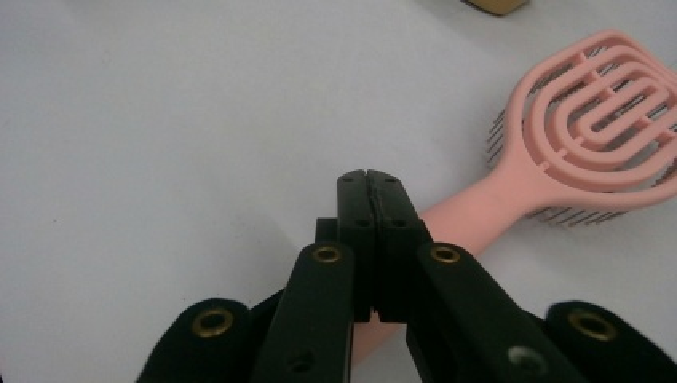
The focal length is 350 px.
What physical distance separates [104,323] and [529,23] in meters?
0.290

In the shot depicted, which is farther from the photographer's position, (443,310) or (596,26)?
(596,26)

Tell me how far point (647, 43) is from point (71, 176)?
35.3 cm

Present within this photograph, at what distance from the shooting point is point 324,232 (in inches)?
3.48

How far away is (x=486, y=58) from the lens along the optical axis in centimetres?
21.1

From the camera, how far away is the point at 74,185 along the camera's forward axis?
0.136 metres

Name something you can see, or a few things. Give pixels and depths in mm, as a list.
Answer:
- pink vented hairbrush (591, 120): 131 mm

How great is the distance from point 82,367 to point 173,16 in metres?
0.178

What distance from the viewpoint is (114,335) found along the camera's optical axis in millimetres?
112

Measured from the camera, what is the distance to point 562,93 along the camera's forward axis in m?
0.151

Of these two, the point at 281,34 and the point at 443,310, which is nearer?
the point at 443,310

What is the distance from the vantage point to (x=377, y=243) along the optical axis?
0.082 metres

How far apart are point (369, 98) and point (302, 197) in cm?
6.9

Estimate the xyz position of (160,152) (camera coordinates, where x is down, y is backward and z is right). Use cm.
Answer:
(-1.7, -14.9, -7.6)

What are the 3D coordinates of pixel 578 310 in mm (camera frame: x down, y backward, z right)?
(21, -60, 42)

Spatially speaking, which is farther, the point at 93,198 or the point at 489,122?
the point at 489,122

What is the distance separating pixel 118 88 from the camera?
0.164 m

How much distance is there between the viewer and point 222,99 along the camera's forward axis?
0.168 meters
